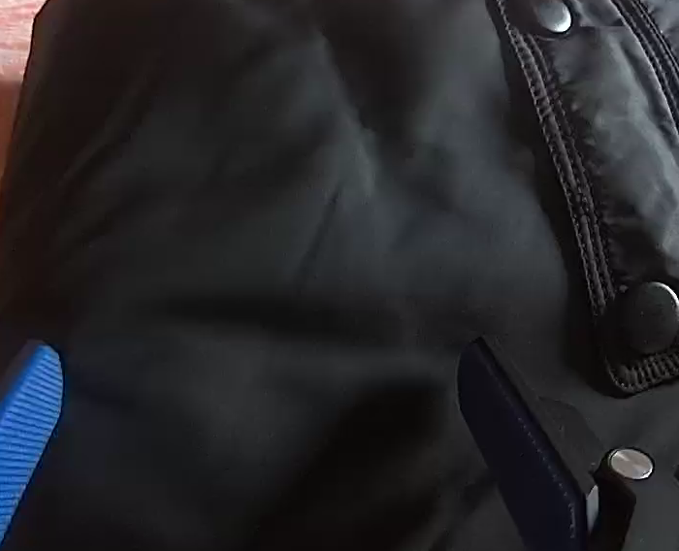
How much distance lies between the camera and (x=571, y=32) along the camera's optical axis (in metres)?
0.147

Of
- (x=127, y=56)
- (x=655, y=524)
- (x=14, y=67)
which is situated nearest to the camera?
(x=655, y=524)

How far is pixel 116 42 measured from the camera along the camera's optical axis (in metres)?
0.144

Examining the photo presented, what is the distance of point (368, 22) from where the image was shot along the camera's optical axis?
142 mm

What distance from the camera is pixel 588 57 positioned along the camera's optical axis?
14.5 centimetres

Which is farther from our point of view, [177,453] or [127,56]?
[127,56]

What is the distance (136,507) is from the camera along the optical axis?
10.9cm

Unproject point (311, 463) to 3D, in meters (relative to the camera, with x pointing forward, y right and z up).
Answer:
(0.117, -0.005, -0.038)

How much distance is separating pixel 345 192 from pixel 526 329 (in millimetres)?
51

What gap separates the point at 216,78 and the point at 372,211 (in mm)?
50

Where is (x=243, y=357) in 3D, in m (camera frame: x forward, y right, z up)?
(0.120, -0.019, -0.017)

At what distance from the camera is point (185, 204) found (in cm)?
12.7

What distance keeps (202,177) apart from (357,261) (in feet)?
0.128

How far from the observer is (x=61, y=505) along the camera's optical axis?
108 millimetres

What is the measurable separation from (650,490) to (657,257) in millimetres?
75

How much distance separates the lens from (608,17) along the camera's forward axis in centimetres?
15.2

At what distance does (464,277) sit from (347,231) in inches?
1.09

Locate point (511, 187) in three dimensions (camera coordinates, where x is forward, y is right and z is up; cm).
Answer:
(13.4, 4.0, 1.9)

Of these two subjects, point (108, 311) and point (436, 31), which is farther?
point (436, 31)

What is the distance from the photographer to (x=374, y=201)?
13.0 centimetres

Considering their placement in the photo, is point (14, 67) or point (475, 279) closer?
point (475, 279)

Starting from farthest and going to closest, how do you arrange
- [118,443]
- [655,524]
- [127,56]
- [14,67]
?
[14,67], [127,56], [118,443], [655,524]
